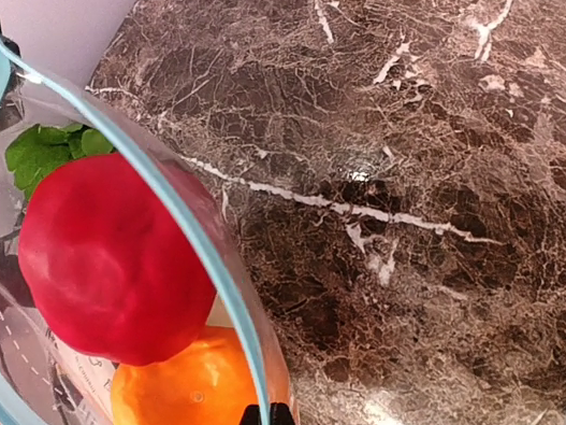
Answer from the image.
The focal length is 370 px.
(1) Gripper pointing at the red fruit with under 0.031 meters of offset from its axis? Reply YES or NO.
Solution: NO.
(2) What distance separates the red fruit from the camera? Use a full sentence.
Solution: Along the camera's viewing axis, the red fruit is 0.095 meters out.
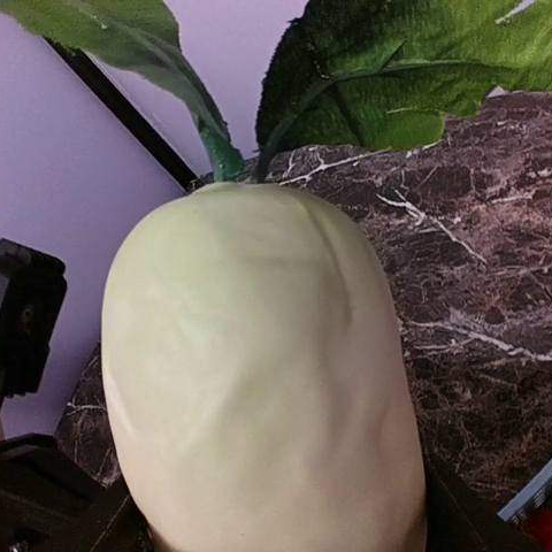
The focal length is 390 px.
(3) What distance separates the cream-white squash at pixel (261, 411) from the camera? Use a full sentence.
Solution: Along the camera's viewing axis, the cream-white squash is 0.060 meters out.
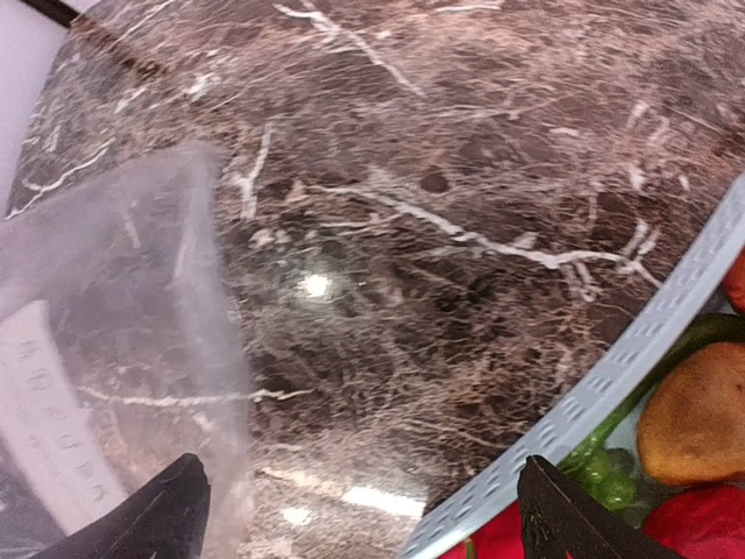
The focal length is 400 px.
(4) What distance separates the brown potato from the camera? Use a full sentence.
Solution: Along the camera's viewing axis, the brown potato is 0.114 meters out.
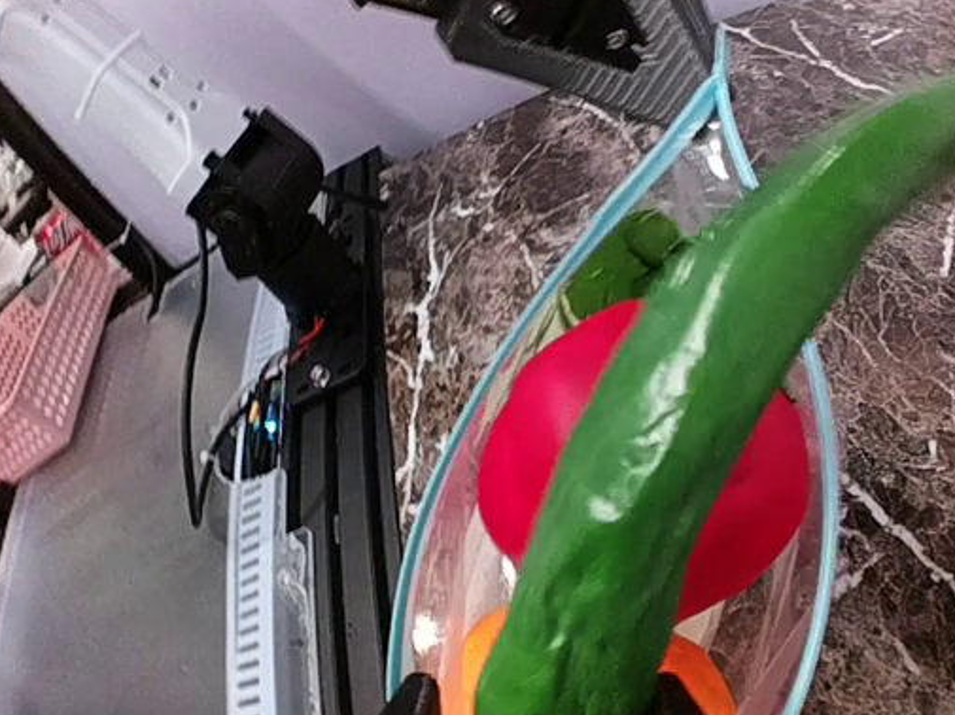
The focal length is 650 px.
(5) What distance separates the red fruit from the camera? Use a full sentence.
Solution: Along the camera's viewing axis, the red fruit is 0.131 meters out.
